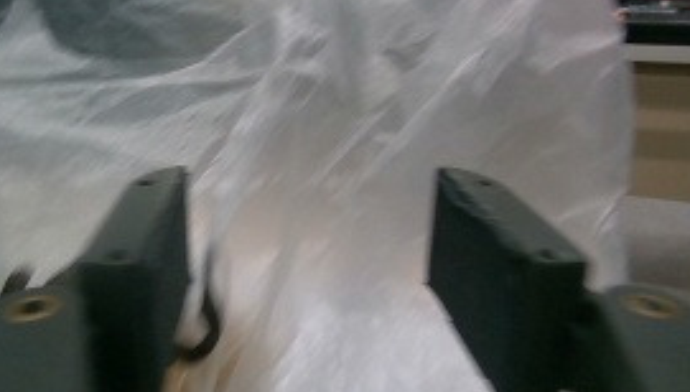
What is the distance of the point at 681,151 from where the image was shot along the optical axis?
1.492 m

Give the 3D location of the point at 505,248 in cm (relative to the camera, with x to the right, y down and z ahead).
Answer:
(2.4, 0.8, 8.9)

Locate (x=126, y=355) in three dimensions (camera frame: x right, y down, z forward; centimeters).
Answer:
(-3.2, 2.3, 7.7)

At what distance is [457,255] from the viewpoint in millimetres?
114

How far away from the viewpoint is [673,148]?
4.897ft

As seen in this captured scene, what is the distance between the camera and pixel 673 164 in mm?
1510

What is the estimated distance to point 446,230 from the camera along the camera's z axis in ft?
0.399

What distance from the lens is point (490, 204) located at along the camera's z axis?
10.4 centimetres

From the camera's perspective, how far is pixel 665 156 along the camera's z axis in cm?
150.4

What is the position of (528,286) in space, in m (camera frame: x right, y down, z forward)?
(0.026, 0.013, 0.084)

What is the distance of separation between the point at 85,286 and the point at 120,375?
0.015m

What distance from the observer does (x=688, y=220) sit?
2.182 meters

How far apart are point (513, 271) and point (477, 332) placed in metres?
0.018

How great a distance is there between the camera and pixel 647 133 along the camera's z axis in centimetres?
148.6
